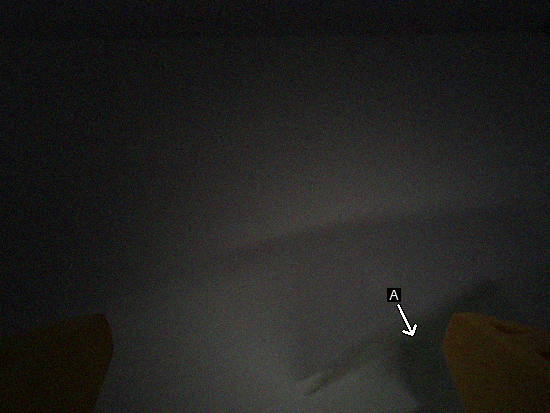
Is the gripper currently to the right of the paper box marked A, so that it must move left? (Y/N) N
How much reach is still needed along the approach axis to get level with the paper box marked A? 12.5 cm
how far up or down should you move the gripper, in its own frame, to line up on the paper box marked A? 13.3 cm down
